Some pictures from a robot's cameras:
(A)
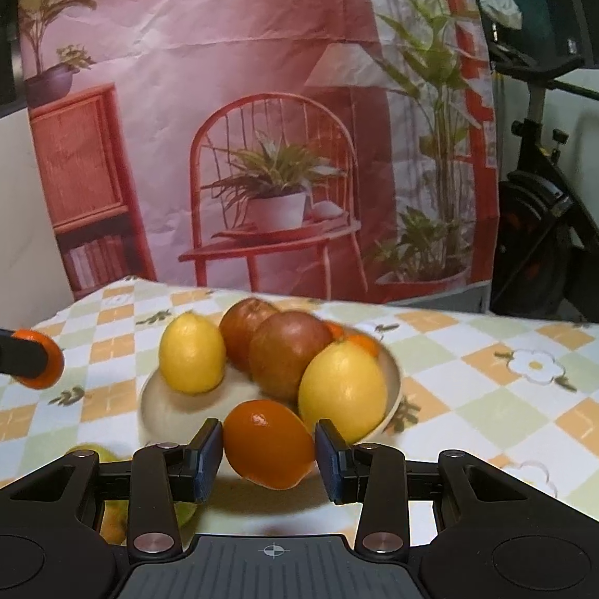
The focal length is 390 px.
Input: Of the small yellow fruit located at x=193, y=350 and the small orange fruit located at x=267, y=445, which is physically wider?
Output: the small yellow fruit
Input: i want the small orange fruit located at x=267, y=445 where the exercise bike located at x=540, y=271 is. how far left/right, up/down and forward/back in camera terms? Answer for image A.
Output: right by 875 millimeters, up by 255 millimeters, forward by 884 millimeters
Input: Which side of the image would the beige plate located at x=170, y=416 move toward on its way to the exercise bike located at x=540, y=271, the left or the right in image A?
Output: right
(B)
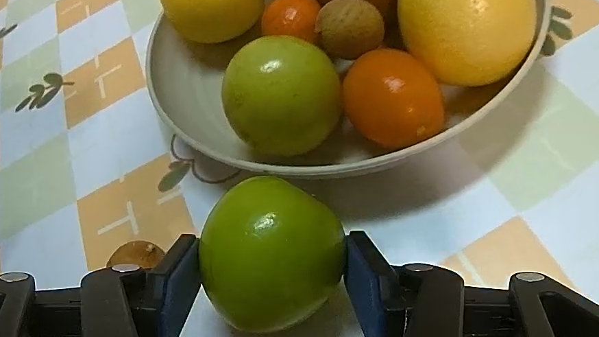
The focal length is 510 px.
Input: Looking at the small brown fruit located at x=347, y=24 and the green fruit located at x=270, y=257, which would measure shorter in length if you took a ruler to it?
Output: the small brown fruit
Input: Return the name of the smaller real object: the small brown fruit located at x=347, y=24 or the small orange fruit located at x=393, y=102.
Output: the small brown fruit
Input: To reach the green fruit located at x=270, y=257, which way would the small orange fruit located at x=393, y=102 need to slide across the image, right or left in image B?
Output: left
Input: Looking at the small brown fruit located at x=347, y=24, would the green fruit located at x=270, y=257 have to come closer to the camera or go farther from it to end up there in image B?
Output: farther
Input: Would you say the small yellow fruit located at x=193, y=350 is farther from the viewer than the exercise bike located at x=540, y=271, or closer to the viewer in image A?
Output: closer
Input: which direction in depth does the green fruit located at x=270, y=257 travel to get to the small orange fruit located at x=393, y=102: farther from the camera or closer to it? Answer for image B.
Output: farther
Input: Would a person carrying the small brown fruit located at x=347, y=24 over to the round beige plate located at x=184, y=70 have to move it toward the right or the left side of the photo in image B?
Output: left
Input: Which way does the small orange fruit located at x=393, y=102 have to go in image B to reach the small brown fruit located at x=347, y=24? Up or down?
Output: up
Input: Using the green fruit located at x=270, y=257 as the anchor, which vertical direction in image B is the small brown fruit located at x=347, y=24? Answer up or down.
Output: up
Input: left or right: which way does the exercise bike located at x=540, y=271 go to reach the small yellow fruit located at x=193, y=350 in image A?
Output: left
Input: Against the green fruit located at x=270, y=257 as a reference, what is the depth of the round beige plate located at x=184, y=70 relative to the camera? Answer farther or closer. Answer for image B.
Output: farther
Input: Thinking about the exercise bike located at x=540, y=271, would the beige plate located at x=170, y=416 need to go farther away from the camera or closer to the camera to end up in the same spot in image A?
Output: farther
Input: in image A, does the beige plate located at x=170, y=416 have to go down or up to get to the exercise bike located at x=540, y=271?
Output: up
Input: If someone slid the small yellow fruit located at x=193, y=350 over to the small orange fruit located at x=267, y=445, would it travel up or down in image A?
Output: down
